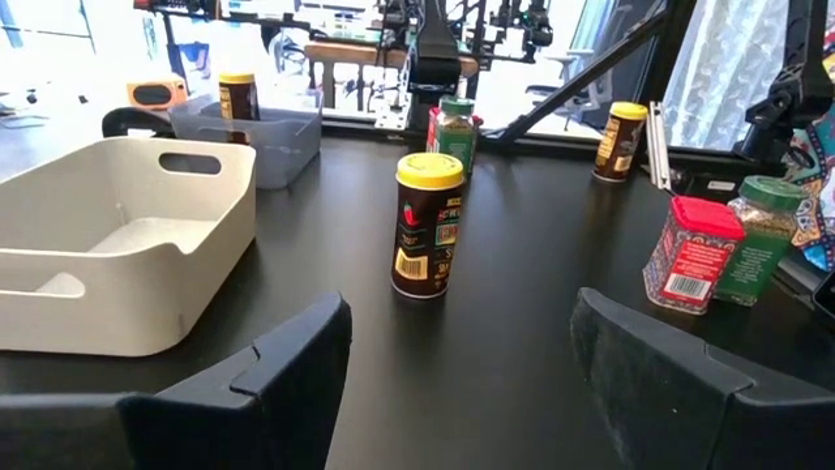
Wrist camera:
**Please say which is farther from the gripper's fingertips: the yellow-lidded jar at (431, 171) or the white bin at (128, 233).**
the white bin

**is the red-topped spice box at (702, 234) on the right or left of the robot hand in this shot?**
right

